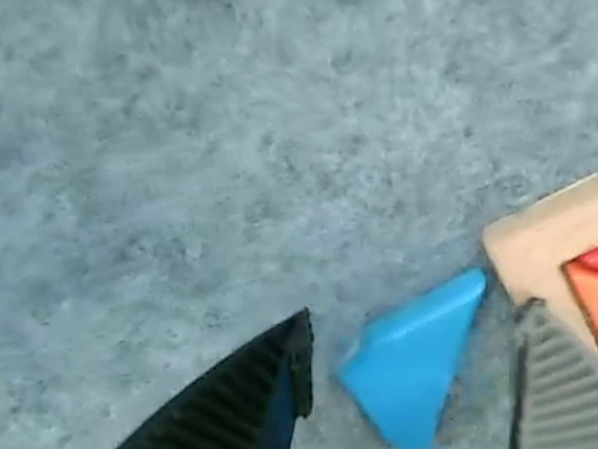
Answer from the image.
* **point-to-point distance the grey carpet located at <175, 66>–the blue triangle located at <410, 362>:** 6.8 centimeters
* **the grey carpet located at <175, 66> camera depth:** 10.7 centimeters
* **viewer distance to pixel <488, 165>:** 11.1 centimeters
